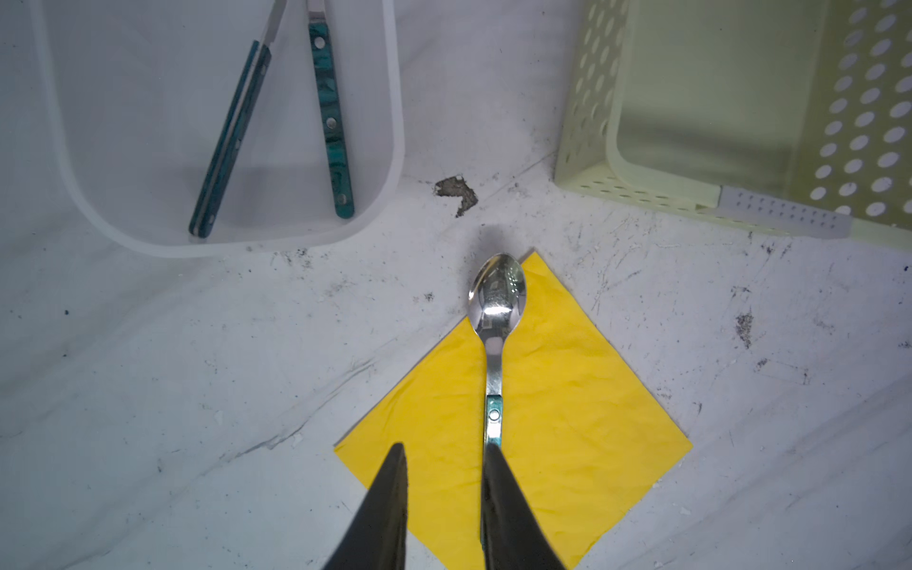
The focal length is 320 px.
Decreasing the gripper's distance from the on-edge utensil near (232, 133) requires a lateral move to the left.
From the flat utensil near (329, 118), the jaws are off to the right as seen in the photo.
